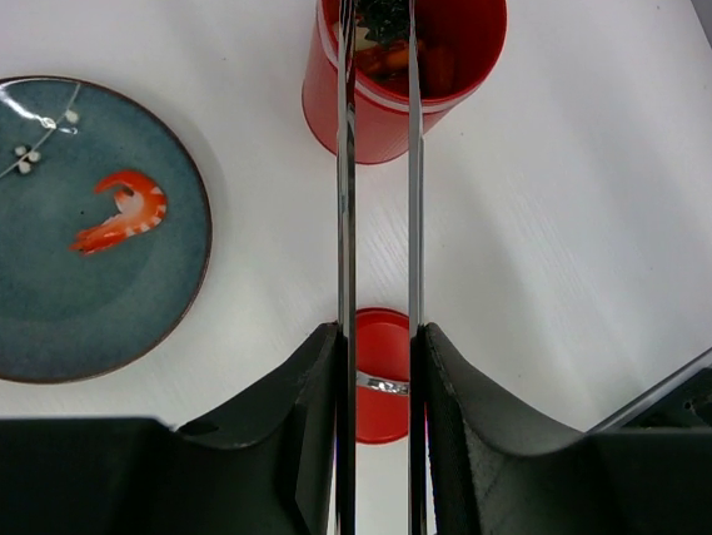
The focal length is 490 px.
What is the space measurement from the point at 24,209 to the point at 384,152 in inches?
10.35

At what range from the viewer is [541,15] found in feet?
1.423

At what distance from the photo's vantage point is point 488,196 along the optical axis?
42.3 centimetres

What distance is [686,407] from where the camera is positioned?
0.430 m

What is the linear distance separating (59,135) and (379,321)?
0.885ft

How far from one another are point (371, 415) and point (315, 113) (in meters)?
0.233

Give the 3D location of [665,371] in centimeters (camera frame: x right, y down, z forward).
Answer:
(29.7, 10.0, 45.3)

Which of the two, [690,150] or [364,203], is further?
[690,150]

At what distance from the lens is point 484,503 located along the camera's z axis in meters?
0.051

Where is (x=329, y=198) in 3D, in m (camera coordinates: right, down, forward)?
(-0.021, -0.056, 0.400)

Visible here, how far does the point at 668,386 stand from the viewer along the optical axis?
0.447 m

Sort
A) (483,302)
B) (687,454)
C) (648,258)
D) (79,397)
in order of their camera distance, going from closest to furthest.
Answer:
1. (687,454)
2. (79,397)
3. (483,302)
4. (648,258)

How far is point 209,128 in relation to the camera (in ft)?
1.262

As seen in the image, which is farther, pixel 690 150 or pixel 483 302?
pixel 690 150

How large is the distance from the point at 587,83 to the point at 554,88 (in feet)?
0.114

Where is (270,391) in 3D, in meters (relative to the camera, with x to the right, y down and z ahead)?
(-0.016, 0.024, 0.094)

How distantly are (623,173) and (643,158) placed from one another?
2.7 cm

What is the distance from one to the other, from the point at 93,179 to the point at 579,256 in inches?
16.03

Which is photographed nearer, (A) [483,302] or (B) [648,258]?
(A) [483,302]

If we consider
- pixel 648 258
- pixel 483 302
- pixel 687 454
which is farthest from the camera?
pixel 648 258

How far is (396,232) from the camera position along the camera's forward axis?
40.9 cm

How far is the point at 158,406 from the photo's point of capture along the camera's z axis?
14.79 inches

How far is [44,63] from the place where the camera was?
1.199 feet
